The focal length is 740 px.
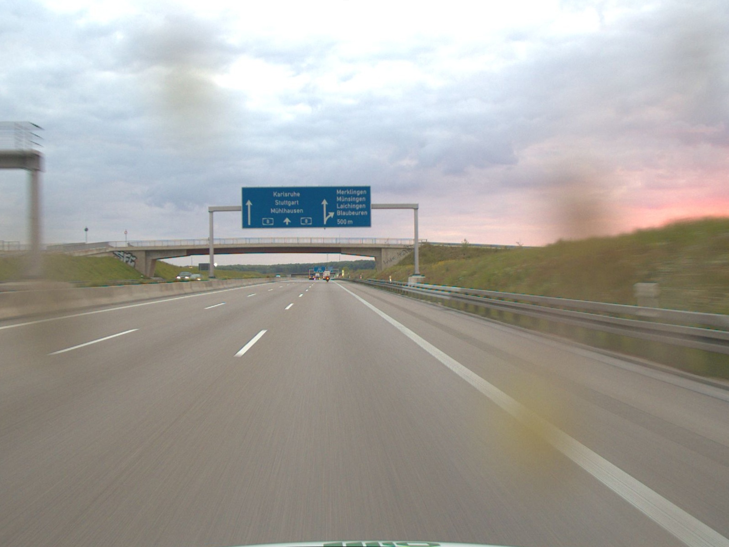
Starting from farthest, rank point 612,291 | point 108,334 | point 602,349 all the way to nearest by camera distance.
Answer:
1. point 612,291
2. point 108,334
3. point 602,349

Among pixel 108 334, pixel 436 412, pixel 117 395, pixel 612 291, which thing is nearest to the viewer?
pixel 436 412

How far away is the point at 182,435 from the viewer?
22.9 ft

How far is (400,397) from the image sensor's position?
9315mm

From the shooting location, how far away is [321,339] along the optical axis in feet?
56.7

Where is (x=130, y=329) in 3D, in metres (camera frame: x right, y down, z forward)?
(-6.41, 1.46, 19.97)

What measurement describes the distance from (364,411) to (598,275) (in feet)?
69.5

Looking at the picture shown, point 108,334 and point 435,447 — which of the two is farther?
point 108,334

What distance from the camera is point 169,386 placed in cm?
996

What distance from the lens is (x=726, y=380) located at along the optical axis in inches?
422

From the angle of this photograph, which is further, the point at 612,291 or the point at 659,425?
the point at 612,291

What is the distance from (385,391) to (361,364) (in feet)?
9.89

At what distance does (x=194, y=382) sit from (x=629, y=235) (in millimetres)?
26307

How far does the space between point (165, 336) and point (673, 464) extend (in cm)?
1391

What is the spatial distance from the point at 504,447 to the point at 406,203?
67.9 meters

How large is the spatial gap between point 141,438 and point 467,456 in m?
3.02

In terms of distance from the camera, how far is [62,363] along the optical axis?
1252 centimetres

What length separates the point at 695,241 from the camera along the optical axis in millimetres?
26004

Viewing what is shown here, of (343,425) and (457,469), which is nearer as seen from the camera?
(457,469)

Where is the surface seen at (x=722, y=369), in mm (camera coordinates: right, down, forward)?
(5364, 1375, 11195)

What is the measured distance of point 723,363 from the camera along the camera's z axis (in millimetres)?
11187

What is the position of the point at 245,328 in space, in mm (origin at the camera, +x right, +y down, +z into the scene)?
(-3277, 1444, 20138)

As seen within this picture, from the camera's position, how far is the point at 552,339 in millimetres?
17929
